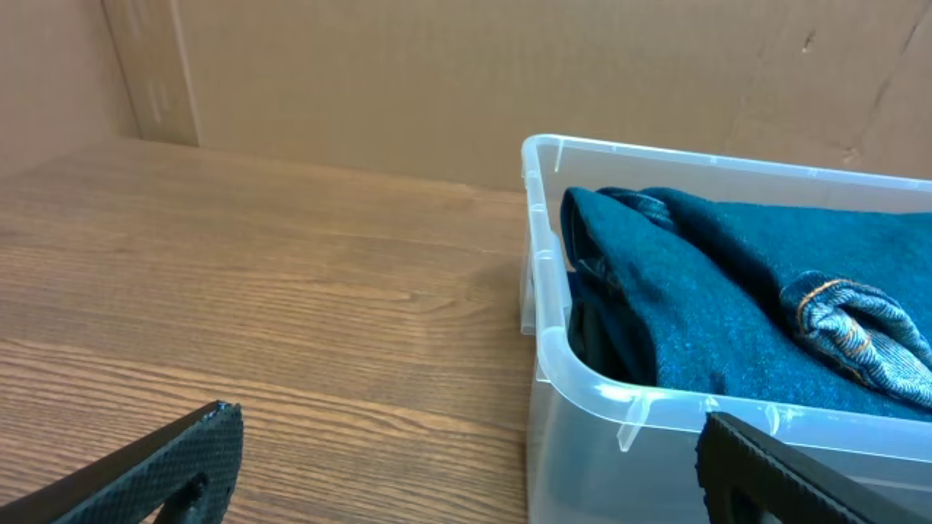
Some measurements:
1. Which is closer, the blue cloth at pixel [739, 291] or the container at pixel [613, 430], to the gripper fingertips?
Nearer: the container
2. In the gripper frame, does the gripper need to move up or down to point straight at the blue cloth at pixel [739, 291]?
Down
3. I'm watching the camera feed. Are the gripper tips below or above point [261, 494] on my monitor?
Above
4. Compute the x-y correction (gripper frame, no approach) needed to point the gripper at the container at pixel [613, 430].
Right by 5.1 cm; down by 5.0 cm
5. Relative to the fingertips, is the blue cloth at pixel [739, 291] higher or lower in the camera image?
Higher
